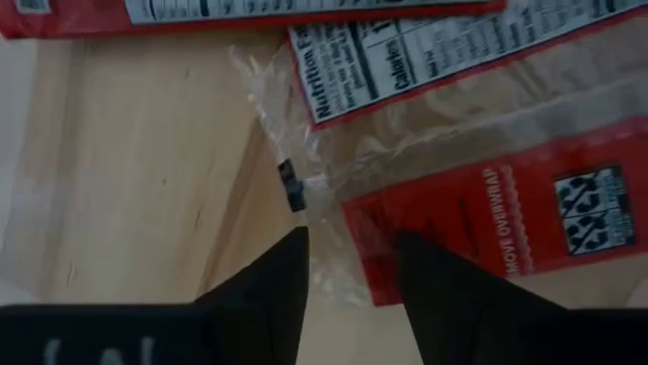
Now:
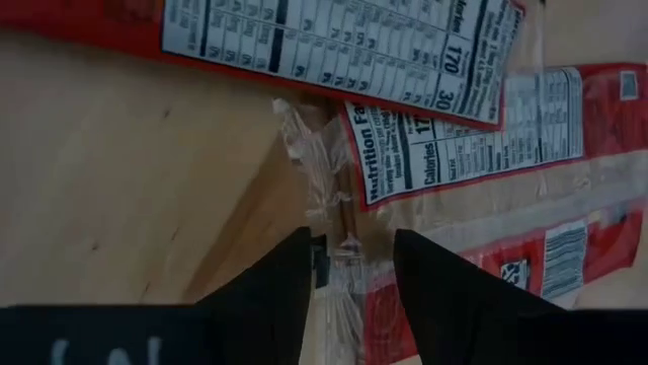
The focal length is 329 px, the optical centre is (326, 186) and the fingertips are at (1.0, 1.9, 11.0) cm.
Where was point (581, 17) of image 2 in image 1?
out of view
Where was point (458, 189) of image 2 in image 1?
[447, 85]
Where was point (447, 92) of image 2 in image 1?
out of view
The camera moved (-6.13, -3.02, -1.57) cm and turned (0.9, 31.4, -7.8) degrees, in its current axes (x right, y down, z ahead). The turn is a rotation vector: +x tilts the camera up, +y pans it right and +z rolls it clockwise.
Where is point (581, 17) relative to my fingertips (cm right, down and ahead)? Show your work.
Match in image 1: out of view, so can't triangulate
Depth ≈ 14.9 cm
Right of the camera ≈ 11.7 cm
Down from the camera ≈ -7.7 cm
Offset = (right, down, depth) − fingertips = (11.7, -7.7, 14.9) − (1.0, 1.9, 11.0) = (10.7, -9.6, 3.9) cm
If I closed now, would that point be between the fingertips? no
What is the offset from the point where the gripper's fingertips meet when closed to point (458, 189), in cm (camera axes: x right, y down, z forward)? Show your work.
Match in image 1: (447, 85)
Lens distortion: small
With the camera's turn undone = (447, 85) rotated by (-0.9, -31.4, 7.8) degrees = (273, 100)
Shift in x = 273 − 458 = -185 px
Pixels from centre = 273 − 326 = -53 px
Depth = (focal length × move right − pixels from centre × move ahead) ÷ shift = (329 × (-6.13) − (-53) × (-1.57)) ÷ (-185) = (-2016.77 − 83.21) ÷ (-185) = -2099.98 ÷ (-185) = 11.4 cm
Right of the camera = (x − centre x) × depth ÷ focal length = (458 − 326) × 11.4 ÷ 329 = 4.6 cm
Down from the camera = (y − centre y) × depth ÷ focal length = (189 − 186) × 11.4 ÷ 329 = 0.1 cm
Offset = (right, down, depth) − fingertips = (4.6, 0.1, 11.4) − (1.0, 1.9, 11.0) = (3.6, -1.8, 0.4) cm
If I closed now, would that point be between the fingertips? maybe
